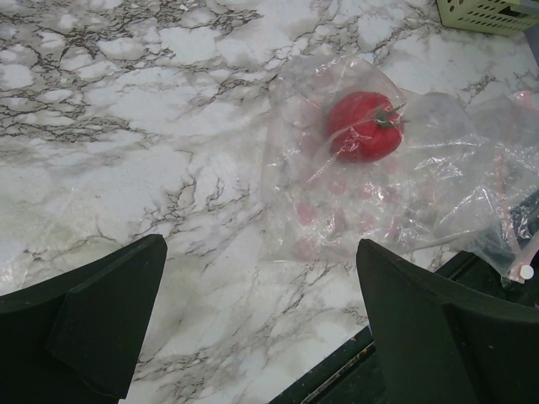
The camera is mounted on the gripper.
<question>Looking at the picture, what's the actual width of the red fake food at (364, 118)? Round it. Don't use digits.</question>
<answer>Eight centimetres.</answer>
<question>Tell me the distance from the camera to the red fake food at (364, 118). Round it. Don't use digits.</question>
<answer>Thirty-four centimetres.</answer>
